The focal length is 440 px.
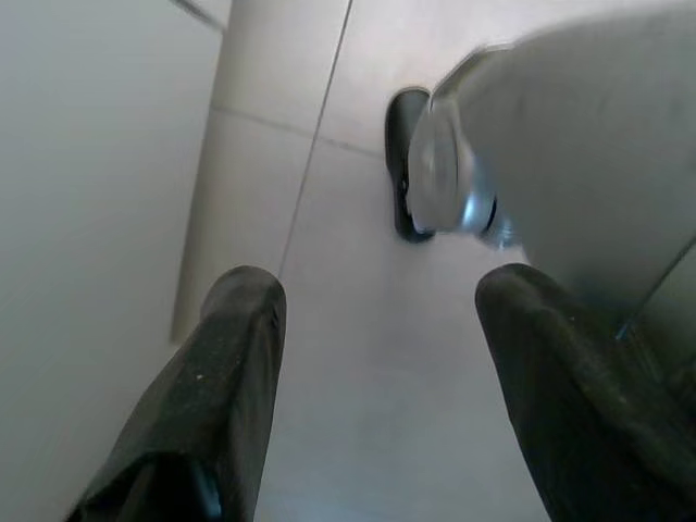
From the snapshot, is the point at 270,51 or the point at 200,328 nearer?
the point at 200,328

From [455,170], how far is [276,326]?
173mm

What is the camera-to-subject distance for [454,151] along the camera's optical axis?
0.755ft

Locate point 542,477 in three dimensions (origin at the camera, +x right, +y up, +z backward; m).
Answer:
(0.031, -0.036, -0.072)

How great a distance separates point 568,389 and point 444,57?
551mm

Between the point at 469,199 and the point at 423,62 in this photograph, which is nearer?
the point at 469,199

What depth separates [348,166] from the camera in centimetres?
57.9

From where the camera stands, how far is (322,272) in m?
0.619

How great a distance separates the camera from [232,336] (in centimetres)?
7.0

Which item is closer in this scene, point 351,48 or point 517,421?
point 517,421

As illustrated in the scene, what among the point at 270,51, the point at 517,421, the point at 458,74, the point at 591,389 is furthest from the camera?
the point at 270,51

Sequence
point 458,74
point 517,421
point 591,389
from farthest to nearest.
1. point 458,74
2. point 517,421
3. point 591,389

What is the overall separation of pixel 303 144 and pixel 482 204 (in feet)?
1.266

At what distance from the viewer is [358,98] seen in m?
0.555

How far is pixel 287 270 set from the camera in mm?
619

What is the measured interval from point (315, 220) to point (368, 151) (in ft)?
0.373

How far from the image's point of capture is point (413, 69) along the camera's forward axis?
1.783 feet

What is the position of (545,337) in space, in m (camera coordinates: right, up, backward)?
(0.031, -0.013, -0.071)

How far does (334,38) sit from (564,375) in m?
0.554

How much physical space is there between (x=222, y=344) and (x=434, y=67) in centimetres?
55.0

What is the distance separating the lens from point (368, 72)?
0.546m

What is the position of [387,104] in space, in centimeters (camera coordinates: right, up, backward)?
(4.5, 19.5, -55.7)

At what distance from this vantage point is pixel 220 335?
0.230 ft
